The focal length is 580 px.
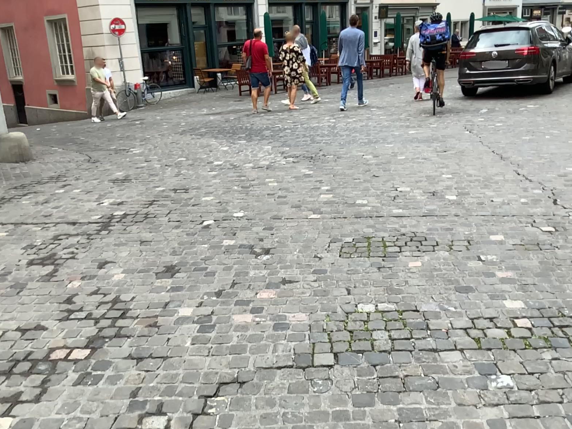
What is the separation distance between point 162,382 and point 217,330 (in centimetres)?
49

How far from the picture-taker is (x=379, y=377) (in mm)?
2530

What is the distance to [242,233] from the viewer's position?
14.6 feet

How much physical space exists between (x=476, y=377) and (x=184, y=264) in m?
2.11

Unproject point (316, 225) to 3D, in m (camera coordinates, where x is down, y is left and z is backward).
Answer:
(0.09, -0.24, -4.51)

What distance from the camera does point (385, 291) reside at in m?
3.33

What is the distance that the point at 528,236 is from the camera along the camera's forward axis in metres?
4.01

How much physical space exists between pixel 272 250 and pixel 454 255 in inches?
47.6

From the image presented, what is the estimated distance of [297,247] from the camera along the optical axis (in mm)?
4084

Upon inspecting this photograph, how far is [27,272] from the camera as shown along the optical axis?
397 cm

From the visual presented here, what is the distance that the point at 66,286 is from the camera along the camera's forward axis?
12.1ft

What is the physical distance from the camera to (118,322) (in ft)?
10.5

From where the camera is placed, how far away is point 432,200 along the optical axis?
496 cm

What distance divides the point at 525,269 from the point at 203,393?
6.78ft

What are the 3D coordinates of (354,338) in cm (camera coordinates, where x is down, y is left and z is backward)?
(60, -34, -285)

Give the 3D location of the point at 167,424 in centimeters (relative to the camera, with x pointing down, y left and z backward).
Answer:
(83, 47, -232)
